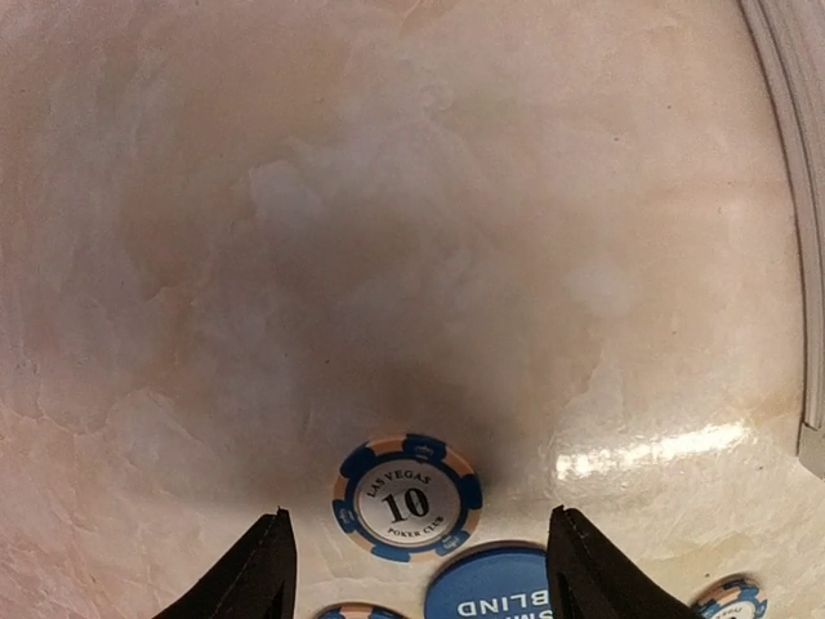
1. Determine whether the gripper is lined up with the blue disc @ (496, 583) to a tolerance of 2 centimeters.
no
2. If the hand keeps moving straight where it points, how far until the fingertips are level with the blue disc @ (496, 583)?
~0.6 centimeters
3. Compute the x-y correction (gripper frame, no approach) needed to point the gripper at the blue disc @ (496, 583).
2.3 centimeters to the right, 3.5 centimeters down
